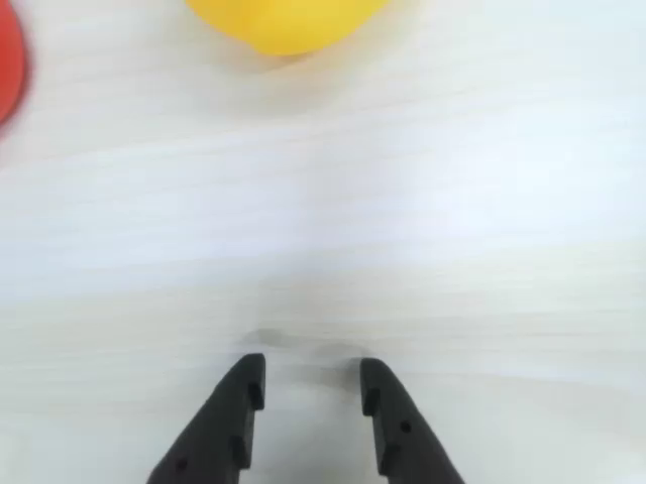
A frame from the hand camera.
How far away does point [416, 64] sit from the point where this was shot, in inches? 4.5 in or so.
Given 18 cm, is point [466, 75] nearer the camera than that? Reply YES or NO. YES.
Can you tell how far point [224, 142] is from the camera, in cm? About 12.3 cm from the camera.
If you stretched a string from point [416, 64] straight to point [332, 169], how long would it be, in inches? 1.7 in or so.
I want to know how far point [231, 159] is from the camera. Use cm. 12.3 cm or so.
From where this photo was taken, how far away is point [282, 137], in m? The depth is 0.120 m.
